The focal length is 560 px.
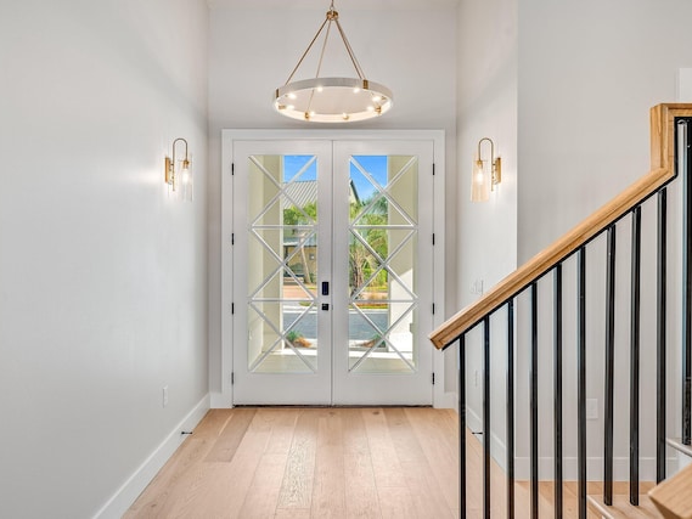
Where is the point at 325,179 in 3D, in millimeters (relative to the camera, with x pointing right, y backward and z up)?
(-166, -4439, 642)

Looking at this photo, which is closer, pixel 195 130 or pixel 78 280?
pixel 78 280

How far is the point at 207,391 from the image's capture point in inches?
172

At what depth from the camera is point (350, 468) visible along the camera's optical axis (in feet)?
10.4

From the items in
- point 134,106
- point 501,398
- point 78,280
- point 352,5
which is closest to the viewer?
point 78,280

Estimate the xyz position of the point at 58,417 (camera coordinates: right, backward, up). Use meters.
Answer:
(-1.04, -1.99, -0.57)

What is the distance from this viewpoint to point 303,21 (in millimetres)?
4396

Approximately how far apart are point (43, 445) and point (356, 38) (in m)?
3.70

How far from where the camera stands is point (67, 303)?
2.05 metres

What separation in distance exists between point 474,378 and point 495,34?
7.41ft

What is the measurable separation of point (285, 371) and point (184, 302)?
3.71ft

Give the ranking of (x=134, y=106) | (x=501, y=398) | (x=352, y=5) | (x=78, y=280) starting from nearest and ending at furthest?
1. (x=78, y=280)
2. (x=134, y=106)
3. (x=501, y=398)
4. (x=352, y=5)

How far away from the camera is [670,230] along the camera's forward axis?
305 cm

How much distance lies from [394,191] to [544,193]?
1610 millimetres

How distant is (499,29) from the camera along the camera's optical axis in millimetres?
3315

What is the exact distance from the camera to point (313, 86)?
111 inches

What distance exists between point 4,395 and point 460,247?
11.0 feet

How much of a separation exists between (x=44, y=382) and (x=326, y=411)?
2710mm

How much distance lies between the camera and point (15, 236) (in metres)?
1.72

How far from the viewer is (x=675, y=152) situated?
1.61m

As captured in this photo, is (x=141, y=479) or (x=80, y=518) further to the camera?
(x=141, y=479)

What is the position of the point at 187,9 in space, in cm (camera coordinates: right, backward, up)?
(-109, -379, 172)

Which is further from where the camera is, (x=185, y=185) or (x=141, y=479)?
(x=185, y=185)
